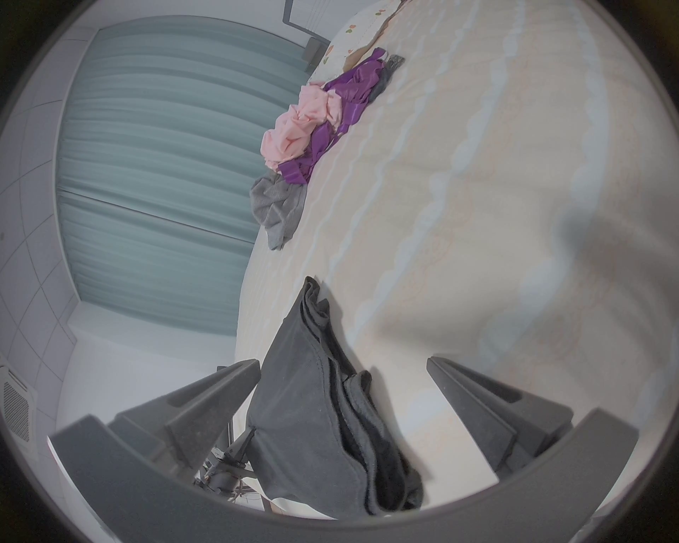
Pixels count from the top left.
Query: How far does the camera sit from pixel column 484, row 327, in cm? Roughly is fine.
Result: 7 cm
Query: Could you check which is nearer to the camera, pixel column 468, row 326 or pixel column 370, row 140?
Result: Pixel column 468, row 326
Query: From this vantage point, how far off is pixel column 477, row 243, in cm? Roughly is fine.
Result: 8 cm
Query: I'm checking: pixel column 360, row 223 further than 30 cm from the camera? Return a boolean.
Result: False
